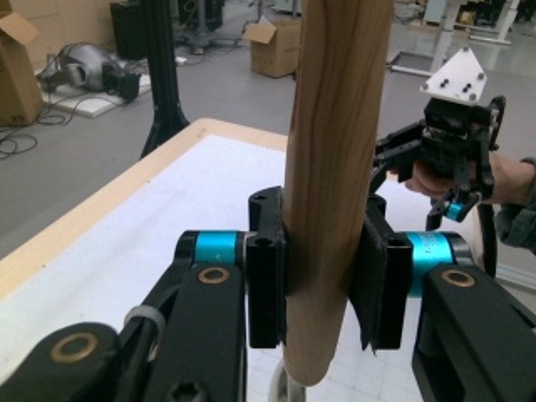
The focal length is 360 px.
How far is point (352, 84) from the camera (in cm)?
6.9
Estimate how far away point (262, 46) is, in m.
2.82
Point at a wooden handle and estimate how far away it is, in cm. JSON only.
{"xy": [345, 24], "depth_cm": 6.4}
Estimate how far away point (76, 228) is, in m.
0.50
